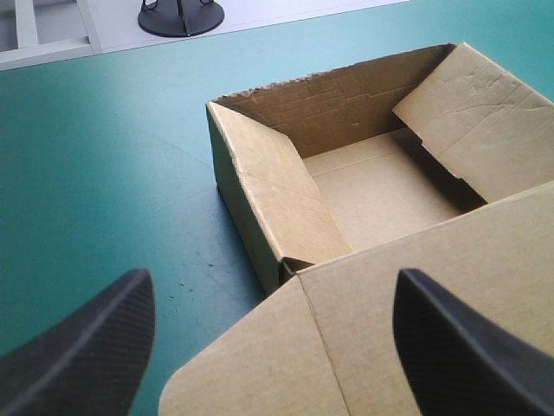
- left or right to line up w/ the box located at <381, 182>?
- Right.
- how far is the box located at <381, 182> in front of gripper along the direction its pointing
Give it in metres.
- 0.322m.
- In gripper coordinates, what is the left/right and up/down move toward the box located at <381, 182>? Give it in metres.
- Right: 0.114m; down: 0.084m.
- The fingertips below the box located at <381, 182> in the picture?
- Yes.
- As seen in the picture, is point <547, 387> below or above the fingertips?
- Below.
